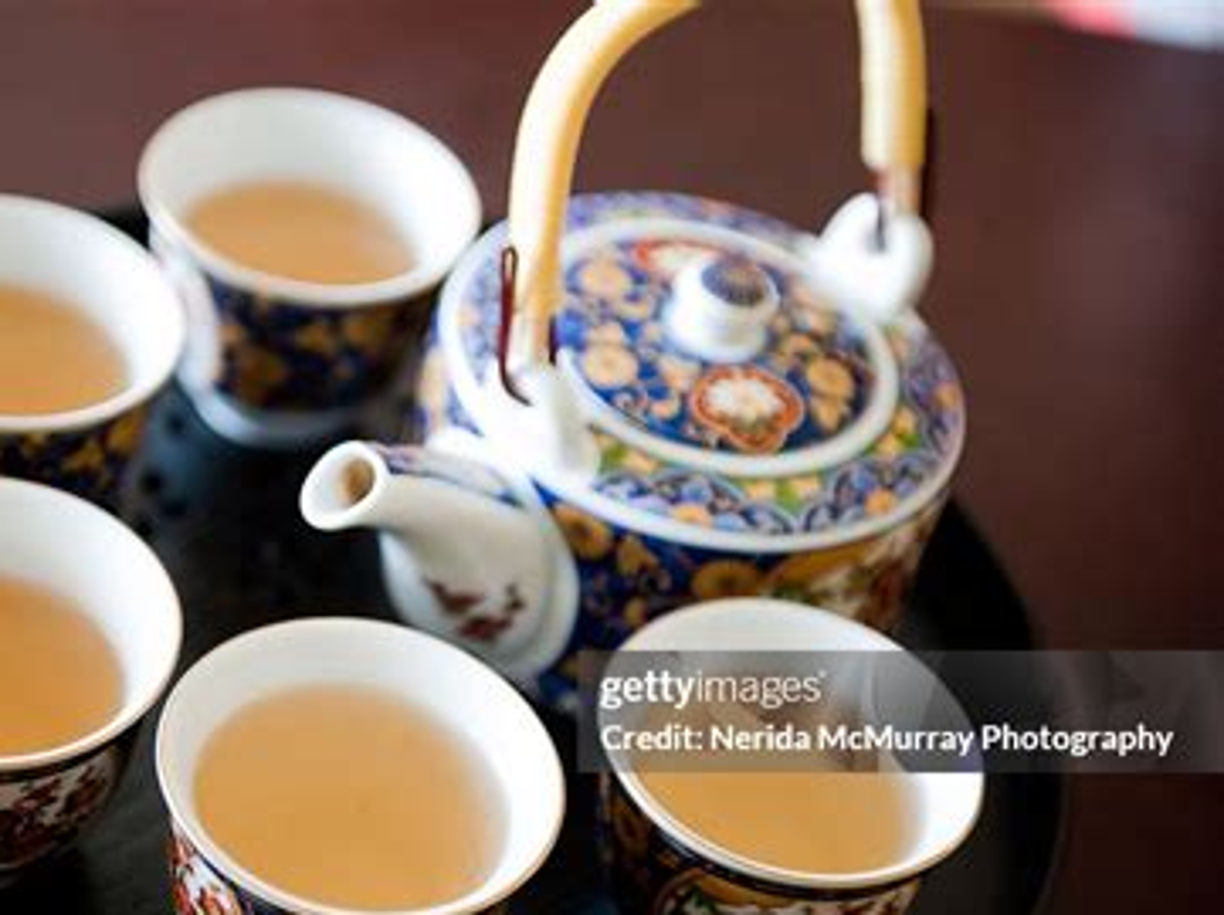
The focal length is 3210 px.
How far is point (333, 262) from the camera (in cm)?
76.3
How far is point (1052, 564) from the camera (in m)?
0.790
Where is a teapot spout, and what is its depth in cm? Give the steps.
Location: (442, 543)
Edge pixels: (333, 449), (544, 625)
Apparent size = sqrt((544 - 333)^2 + (625 - 449)^2) = 275 px
Actual size: about 5.8 cm
Depth = focal length * actual size / apparent size = 3210 * 5.8 / 275 = 67.7 cm
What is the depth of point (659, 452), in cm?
67.4
